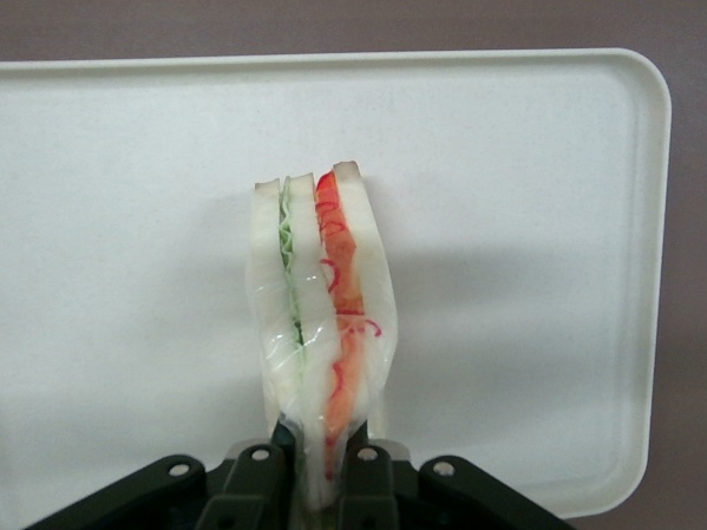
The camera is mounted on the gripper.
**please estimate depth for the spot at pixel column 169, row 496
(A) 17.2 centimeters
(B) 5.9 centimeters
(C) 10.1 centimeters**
C

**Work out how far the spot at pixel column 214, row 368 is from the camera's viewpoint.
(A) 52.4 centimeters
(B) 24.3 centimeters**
B

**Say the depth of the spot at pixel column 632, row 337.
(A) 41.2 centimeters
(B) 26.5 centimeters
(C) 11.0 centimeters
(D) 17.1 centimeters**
B

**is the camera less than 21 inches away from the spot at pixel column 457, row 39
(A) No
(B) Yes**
B

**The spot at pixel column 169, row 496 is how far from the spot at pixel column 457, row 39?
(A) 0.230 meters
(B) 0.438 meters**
A

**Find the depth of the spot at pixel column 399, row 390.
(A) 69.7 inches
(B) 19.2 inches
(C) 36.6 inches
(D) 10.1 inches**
D

